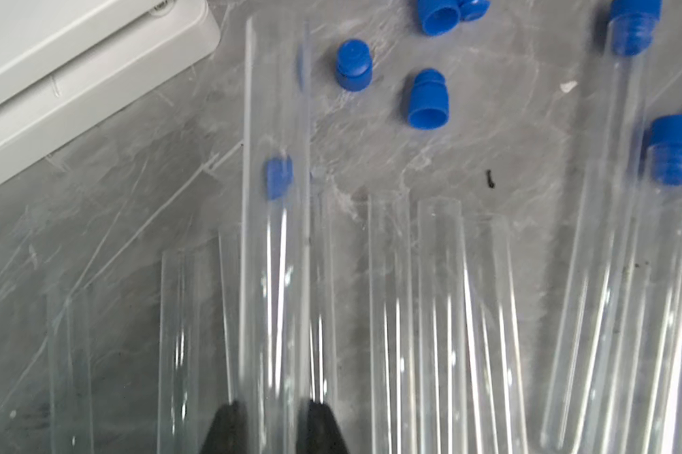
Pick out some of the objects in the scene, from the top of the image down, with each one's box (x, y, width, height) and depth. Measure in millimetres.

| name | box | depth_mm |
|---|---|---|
| blue plastic cap | [336, 39, 36, 53] | 185 |
| blue plastic cap | [408, 69, 41, 61] | 175 |

